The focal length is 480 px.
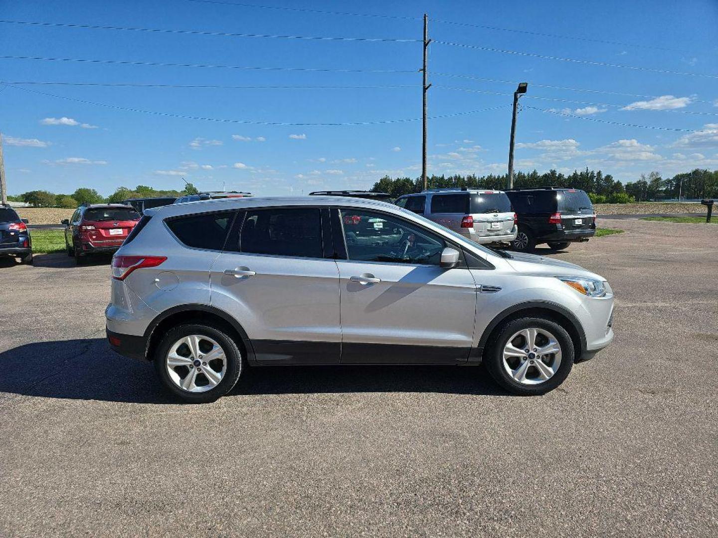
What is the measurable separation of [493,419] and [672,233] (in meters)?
21.6

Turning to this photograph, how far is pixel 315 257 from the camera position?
417 cm

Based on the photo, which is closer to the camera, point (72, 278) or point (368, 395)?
point (368, 395)

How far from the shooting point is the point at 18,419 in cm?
391

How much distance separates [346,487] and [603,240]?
61.0ft

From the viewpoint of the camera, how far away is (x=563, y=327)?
14.1ft

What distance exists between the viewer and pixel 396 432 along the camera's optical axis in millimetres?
3615

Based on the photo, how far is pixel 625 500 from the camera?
9.11 ft

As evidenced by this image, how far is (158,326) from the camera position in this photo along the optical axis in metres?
4.21

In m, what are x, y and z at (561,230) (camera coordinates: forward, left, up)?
(14.53, -6.08, 1.14)

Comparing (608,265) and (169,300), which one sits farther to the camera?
(608,265)

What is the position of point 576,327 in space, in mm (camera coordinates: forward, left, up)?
(4234, -1902, -508)

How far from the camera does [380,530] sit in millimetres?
2562

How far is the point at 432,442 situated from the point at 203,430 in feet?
5.69

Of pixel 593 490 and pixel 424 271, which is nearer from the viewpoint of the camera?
pixel 593 490

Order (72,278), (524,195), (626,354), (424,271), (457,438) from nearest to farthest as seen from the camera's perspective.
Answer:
(457,438) < (424,271) < (626,354) < (72,278) < (524,195)

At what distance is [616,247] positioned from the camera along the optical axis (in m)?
16.4

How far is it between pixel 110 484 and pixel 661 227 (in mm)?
27851

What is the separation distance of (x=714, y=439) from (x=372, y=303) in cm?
267

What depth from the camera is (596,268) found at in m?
11.7

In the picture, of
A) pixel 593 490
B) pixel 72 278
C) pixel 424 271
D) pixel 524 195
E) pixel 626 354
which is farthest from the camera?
pixel 524 195

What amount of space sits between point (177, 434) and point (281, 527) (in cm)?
142

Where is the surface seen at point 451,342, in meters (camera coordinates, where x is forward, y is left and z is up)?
(4.18, -0.80, -0.64)
